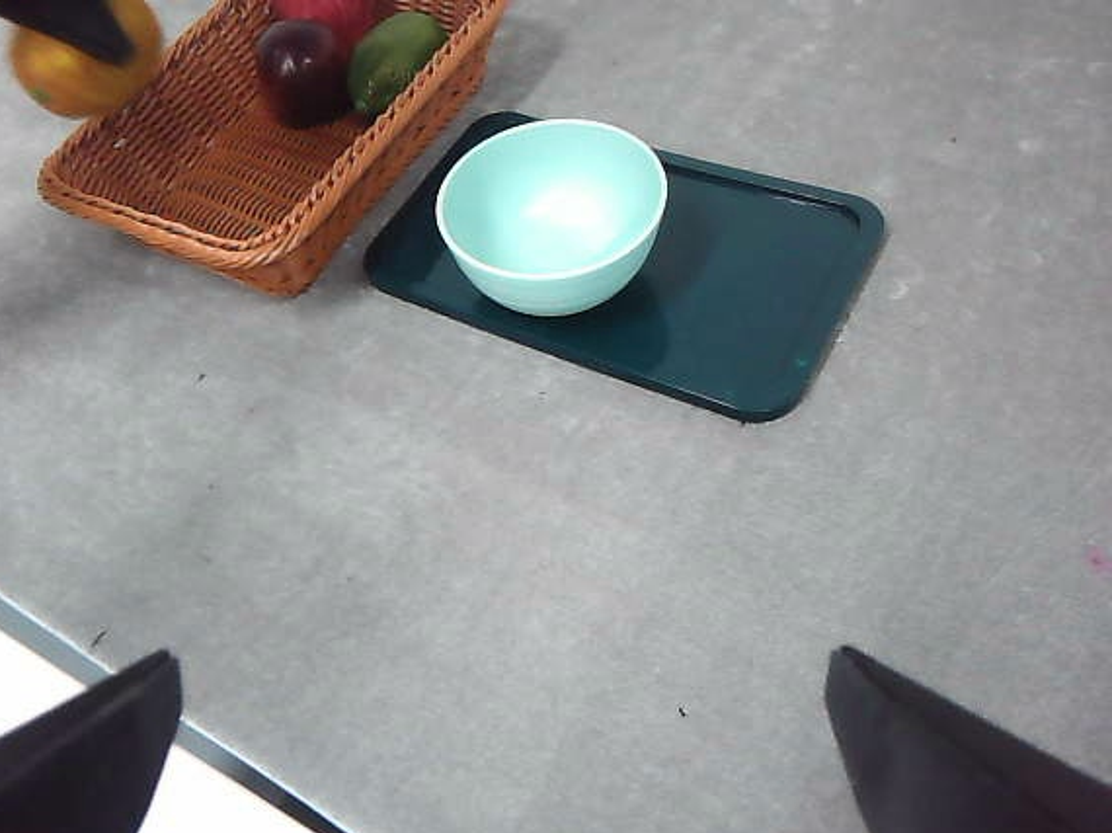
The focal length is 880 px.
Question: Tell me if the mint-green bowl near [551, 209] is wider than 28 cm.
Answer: No

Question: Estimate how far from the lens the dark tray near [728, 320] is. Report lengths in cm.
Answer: 46.8 cm or so.

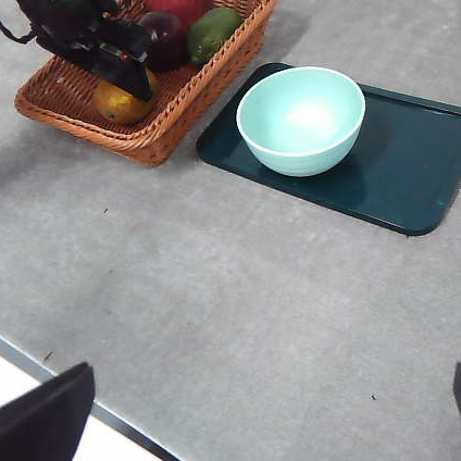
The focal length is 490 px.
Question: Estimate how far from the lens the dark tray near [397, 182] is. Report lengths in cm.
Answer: 46.7 cm or so.

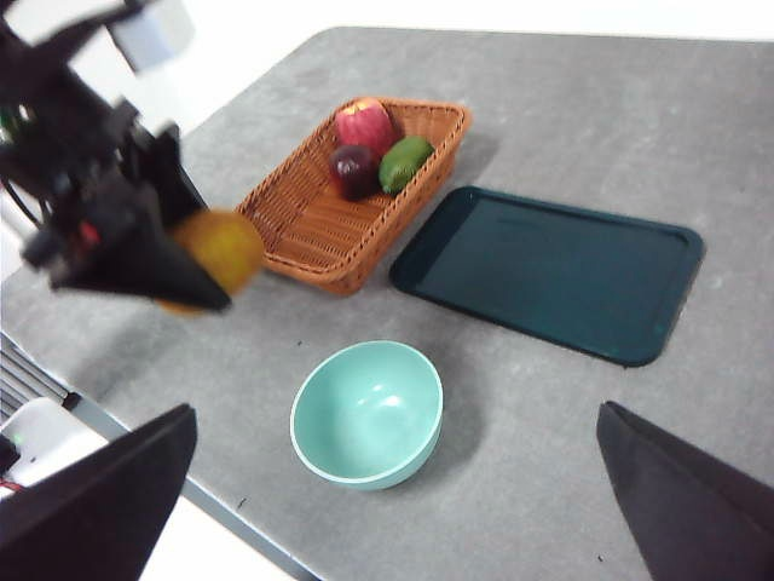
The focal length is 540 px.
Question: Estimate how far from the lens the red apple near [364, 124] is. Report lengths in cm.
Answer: 65.4 cm or so.

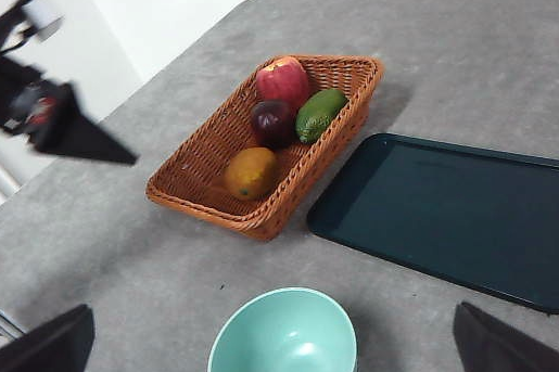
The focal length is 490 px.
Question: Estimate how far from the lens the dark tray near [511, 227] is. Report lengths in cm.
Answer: 44.5 cm or so.

